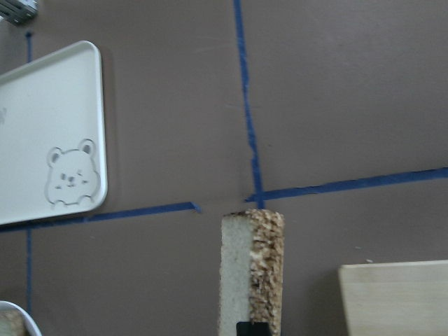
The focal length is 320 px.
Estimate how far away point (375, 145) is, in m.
0.336
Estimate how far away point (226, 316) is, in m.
0.157
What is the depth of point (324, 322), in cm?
33.1
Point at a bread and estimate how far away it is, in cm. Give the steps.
Position in the image: (250, 288)
Endpoints: (250, 321), (253, 210)
Apparent size = sqrt((253 - 250)^2 + (321 - 210)^2) = 111 px
Real size ≈ 4.9 cm
Depth = focal length * real size / apparent size = 320 * 4.9 / 111 = 14.1 cm
